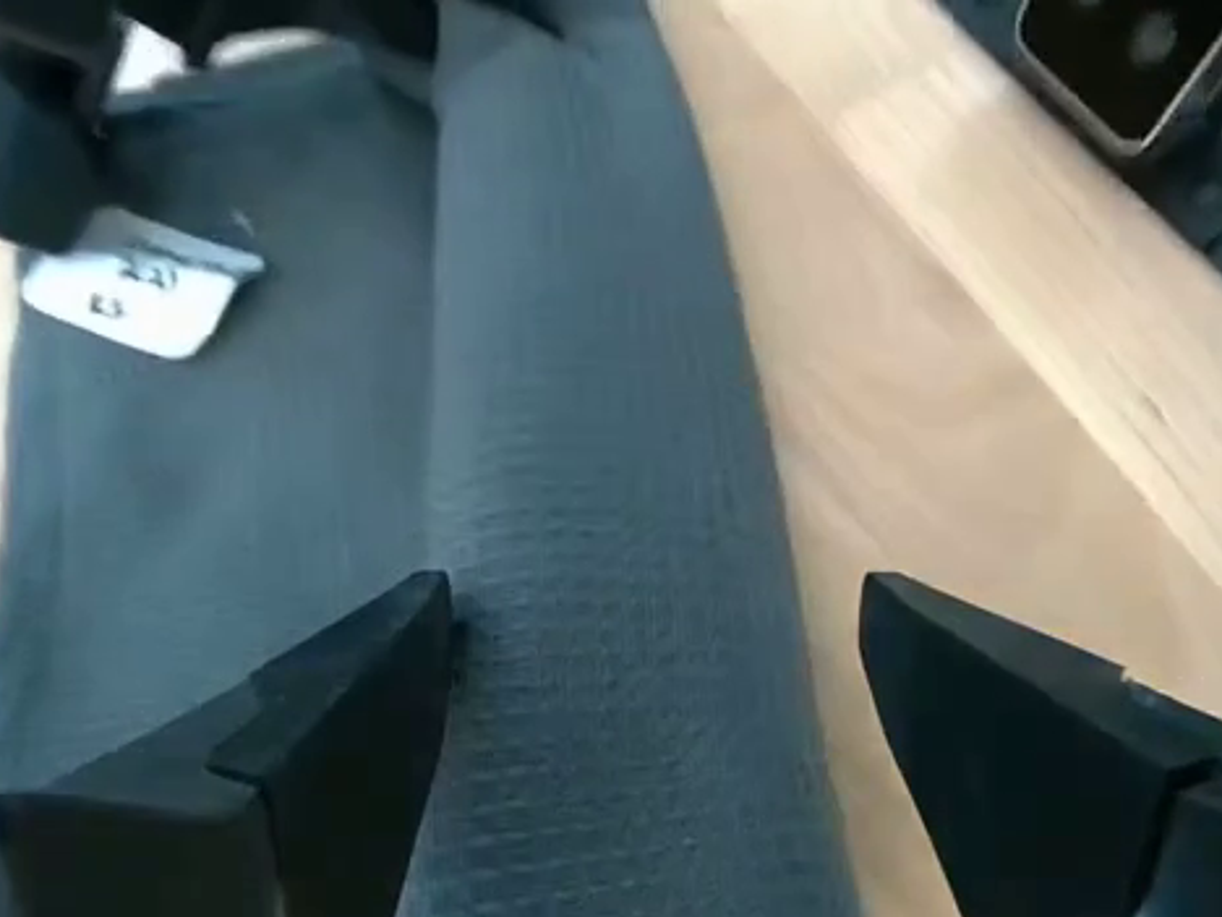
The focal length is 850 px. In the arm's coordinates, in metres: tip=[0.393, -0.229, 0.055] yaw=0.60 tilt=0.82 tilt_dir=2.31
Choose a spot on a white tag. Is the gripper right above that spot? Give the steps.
White tag: pixel (134, 283)
Going straight down, the gripper lands at: (671, 666)
Gap right in the image ≈ -0.122 m
Gap up in the image ≈ 0.097 m
Image right, in the arm's axes = (cos(yaw), sin(yaw)) = (cos(0.60), sin(0.60)) = (0.825, 0.565)
Image up, in the arm's axes = (-sin(yaw), cos(yaw)) = (-0.565, 0.825)
Move = gap right * image right + gap up * image up = -0.122 * (0.825, 0.565) + 0.097 * (-0.565, 0.825) = (-0.155, 0.011) m
Goal = tip + move = (0.393, -0.229) + (-0.155, 0.011) = (0.238, -0.218) m
Length of the move = sqrt((-0.155)^2 + 0.011^2) = 0.155 m
Lined up (within 0.02 m)? 0.155 >= 0.02, so no
